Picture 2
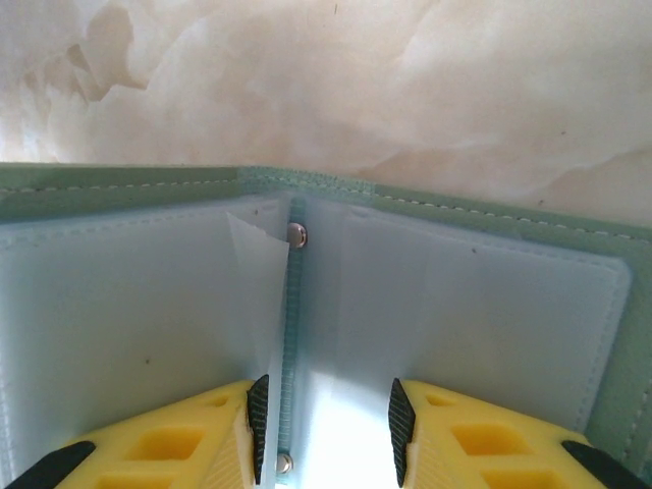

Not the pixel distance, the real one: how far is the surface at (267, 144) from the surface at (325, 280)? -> Approximately 3.9 cm
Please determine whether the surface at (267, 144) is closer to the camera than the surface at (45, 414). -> Nope
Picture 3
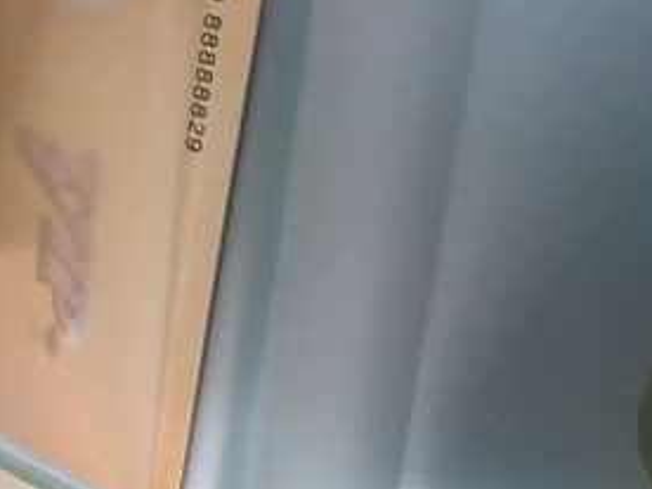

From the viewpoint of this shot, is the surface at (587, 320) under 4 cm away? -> Nope
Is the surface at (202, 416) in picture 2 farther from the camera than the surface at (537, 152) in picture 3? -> Nope
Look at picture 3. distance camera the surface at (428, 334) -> Approximately 11.0 cm
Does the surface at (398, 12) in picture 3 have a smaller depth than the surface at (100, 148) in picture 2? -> Yep
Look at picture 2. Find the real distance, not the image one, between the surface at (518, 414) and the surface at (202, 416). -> Approximately 5.6 cm
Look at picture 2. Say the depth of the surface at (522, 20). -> Approximately 7.0 cm
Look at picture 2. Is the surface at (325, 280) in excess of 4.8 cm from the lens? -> Yep
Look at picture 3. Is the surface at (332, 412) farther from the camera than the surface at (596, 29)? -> Yep
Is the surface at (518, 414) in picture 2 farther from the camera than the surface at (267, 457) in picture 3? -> Nope
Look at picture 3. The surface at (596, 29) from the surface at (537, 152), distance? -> Approximately 1.4 cm
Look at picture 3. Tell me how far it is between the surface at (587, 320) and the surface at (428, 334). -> Approximately 1.9 cm
